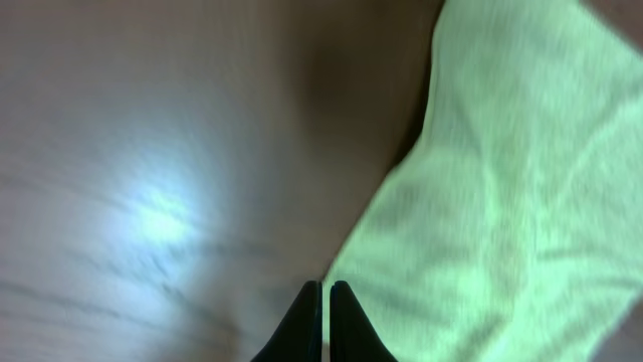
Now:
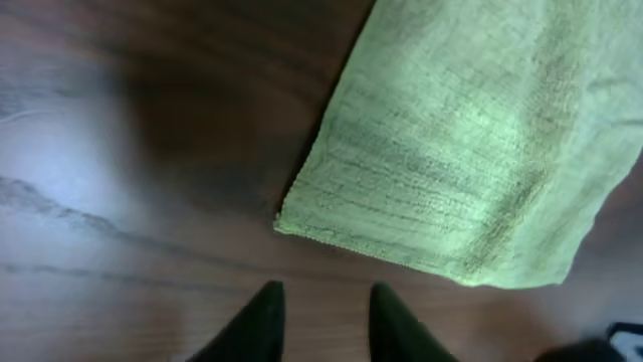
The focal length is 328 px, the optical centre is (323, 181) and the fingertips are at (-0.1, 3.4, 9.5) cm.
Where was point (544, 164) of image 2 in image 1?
[503, 311]
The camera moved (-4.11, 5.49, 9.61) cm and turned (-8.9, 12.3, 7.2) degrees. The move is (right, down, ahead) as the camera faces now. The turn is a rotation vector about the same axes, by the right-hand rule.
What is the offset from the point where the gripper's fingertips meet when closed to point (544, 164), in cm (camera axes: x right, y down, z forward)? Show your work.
Same point in image 1: (503, 311)
Lens distortion: small
Corrected for the turn = (503, 311) rotated by (8.9, -12.3, -7.2) degrees = (424, 230)
Disparity in x = 424 - 544 = -120 px
Pixels from centre = 424 - 323 = 101 px
Depth = (focal length × move right - pixels from centre × move ahead) / disparity = (328 × (-4.11) - 101 × 9.61) / (-120) = (-1348.08 - 970.61) / (-120) = -2318.69 / (-120) = 19.3 cm
Right of the camera = (x - centre x) × depth / focal length = (544 - 323) × 19.3 / 328 = 13.0 cm
Down from the camera = (y - centre y) × depth / focal length = (164 - 181) × 19.3 / 328 = -1.0 cm
Offset = (right, down, depth) - fingertips = (13.0, -1.0, 19.3) - (-0.1, 3.4, 9.5) = (13.1, -4.4, 9.8) cm
Between the fingers? no
